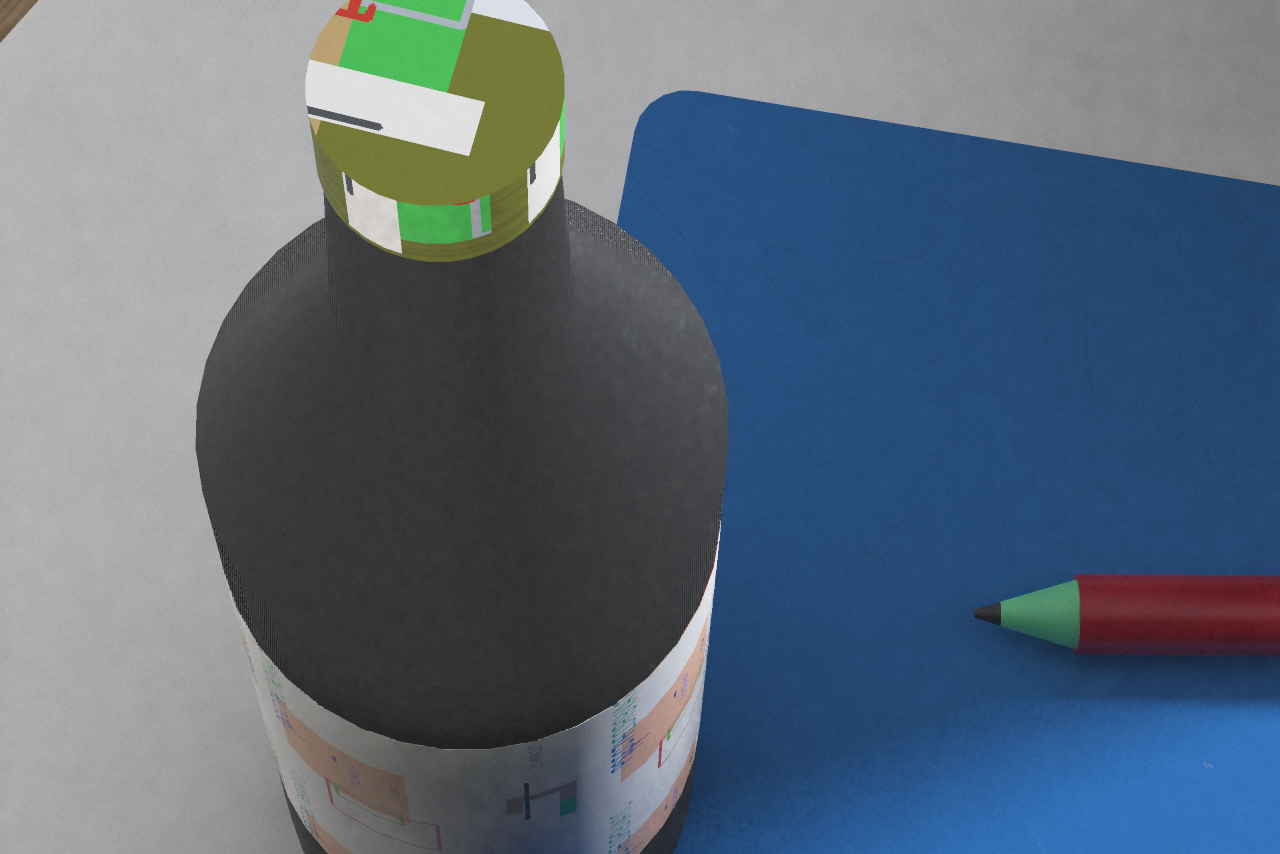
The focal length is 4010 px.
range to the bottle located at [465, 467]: 53 centimeters
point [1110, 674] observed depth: 75 centimeters
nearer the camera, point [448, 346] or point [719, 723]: point [448, 346]
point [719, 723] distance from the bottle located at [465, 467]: 23 centimeters
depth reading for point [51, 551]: 76 centimeters
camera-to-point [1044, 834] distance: 74 centimeters
